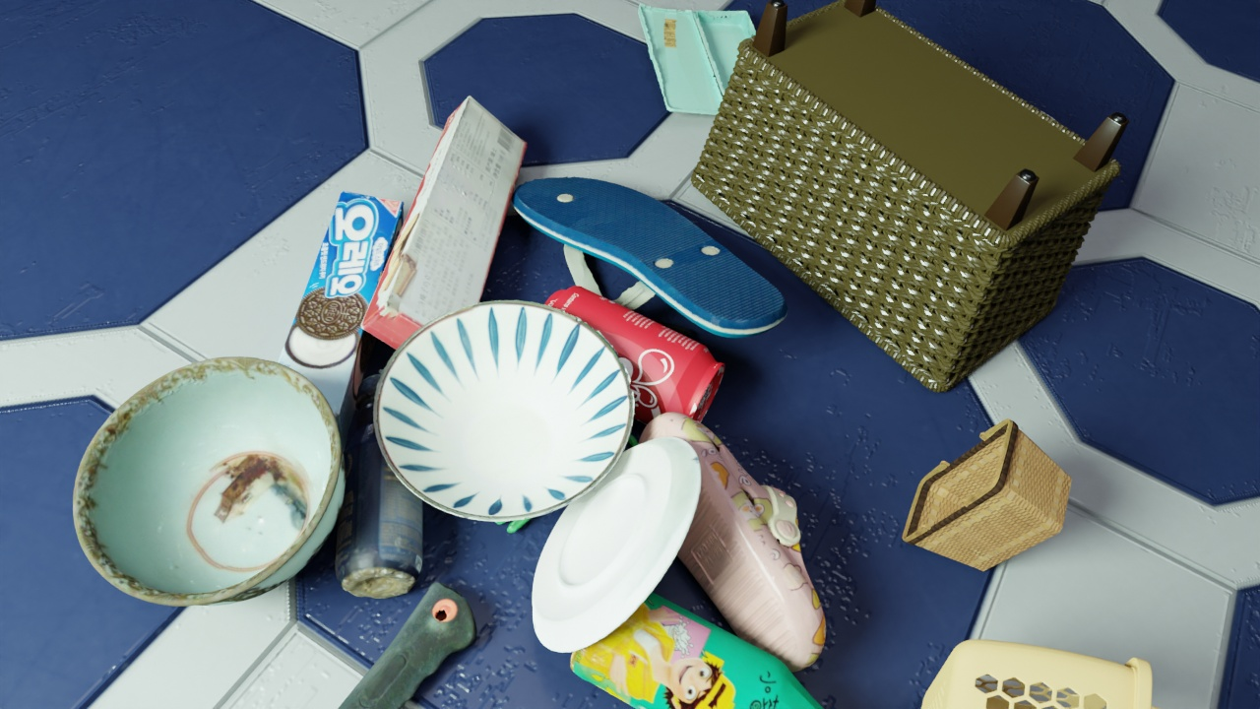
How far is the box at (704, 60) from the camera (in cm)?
99.5
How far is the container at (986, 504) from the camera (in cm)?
63.9
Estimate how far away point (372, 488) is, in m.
0.603
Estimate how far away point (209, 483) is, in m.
0.541
